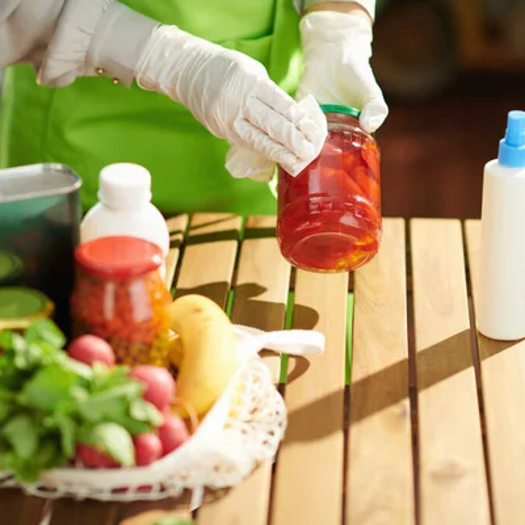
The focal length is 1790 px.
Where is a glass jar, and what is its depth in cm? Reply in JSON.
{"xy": [334, 201], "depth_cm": 156.2}
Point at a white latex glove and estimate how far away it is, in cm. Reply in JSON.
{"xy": [227, 95], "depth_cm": 164.9}
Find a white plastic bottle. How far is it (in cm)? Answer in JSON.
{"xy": [509, 238], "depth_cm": 155.4}
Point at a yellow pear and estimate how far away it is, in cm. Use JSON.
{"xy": [202, 352], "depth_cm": 147.5}
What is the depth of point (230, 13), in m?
1.824
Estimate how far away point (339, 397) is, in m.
1.518
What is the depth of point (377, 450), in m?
1.449
